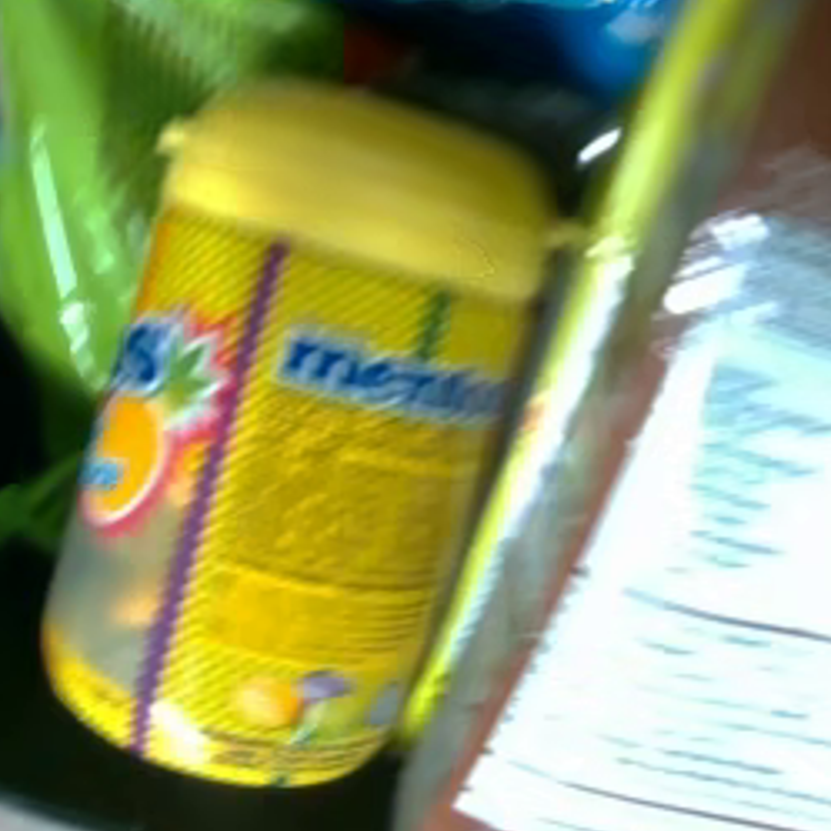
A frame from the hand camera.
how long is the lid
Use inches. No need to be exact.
2

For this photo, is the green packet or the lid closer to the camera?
lid

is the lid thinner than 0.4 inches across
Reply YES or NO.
NO

